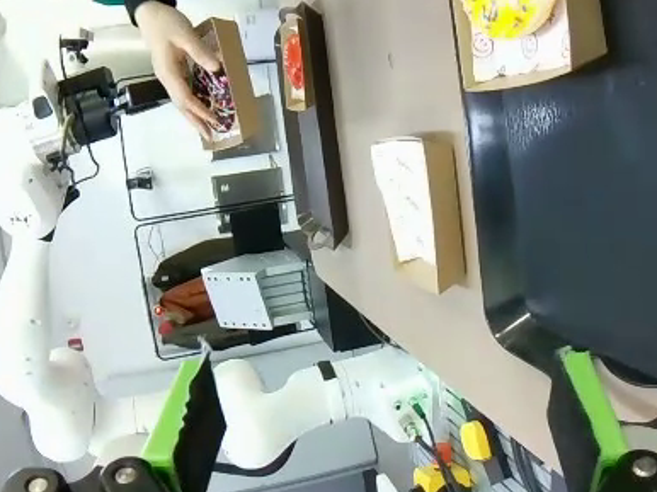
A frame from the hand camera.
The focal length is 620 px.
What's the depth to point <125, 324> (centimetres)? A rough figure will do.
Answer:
440 cm
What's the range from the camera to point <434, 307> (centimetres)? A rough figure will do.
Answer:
65 cm
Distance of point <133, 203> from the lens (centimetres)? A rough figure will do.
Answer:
432 cm
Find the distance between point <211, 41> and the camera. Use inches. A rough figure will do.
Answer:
25 in
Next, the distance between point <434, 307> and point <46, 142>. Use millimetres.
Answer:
496 mm
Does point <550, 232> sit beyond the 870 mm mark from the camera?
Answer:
No
